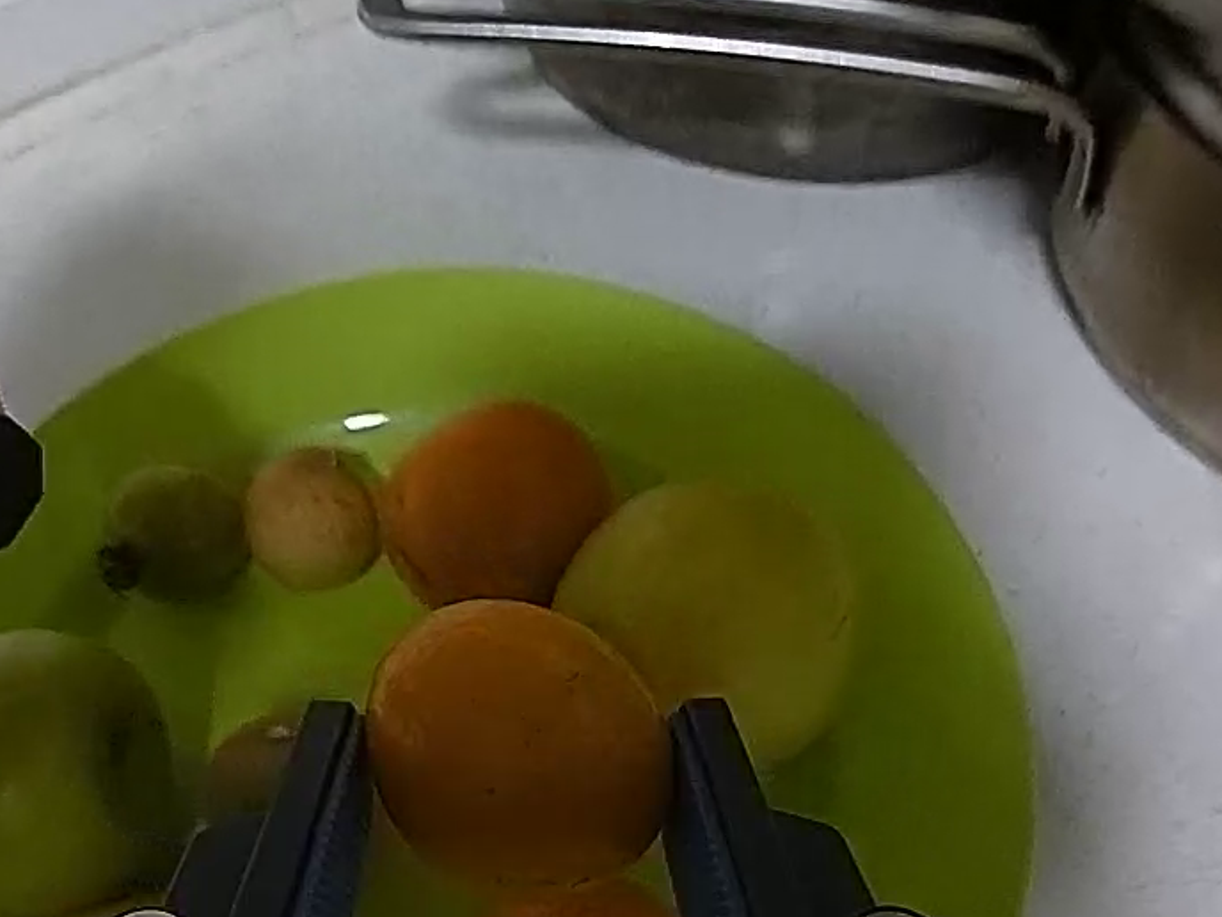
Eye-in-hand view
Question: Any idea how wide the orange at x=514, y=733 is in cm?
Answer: Maybe 3.1 cm.

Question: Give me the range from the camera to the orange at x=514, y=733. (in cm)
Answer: 10.6 cm.

